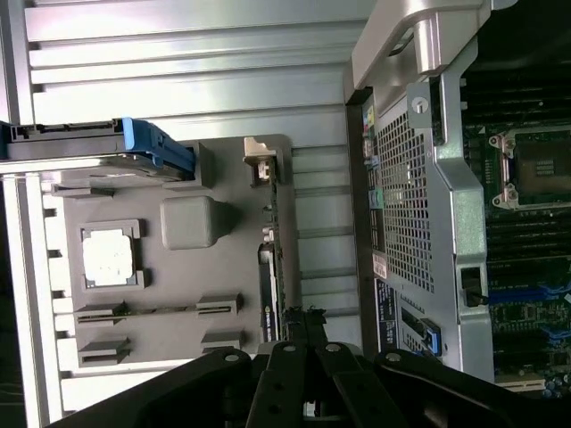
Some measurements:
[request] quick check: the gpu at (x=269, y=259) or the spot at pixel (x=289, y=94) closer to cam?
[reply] the gpu at (x=269, y=259)
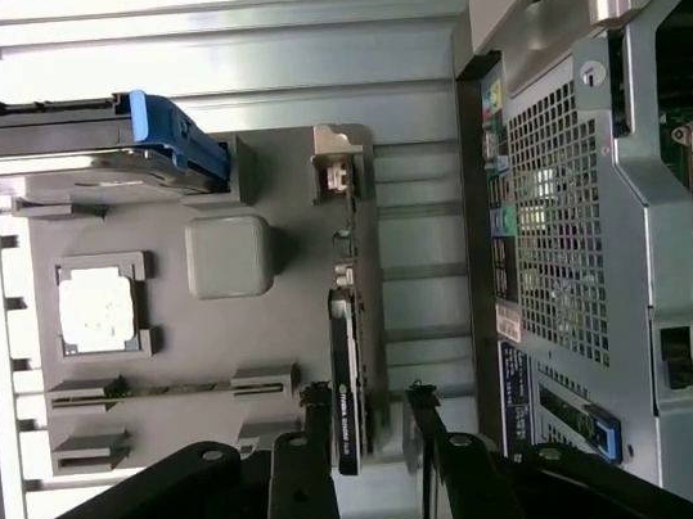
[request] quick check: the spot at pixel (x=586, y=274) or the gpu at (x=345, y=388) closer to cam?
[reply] the spot at pixel (x=586, y=274)
